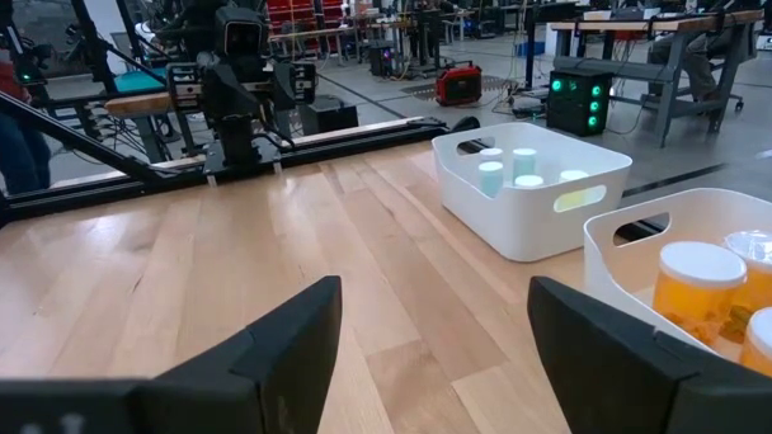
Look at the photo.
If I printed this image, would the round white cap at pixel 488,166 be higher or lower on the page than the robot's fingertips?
The round white cap at pixel 488,166 is higher in the image.
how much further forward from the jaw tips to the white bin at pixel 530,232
25.8 cm more.
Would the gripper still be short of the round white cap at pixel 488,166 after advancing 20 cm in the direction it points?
Yes.
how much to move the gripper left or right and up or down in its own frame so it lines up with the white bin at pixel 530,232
The in-plane displacement from the gripper axis to the white bin at pixel 530,232 amounts to 11.0 cm right and 8.0 cm down.
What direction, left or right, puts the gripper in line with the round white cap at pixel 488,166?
It's right for the round white cap at pixel 488,166.
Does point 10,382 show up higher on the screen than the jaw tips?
No.
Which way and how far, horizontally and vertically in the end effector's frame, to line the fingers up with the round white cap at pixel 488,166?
The alignment correction needed for the round white cap at pixel 488,166 in gripper coordinates is 9.3 cm right and 4.3 cm down.
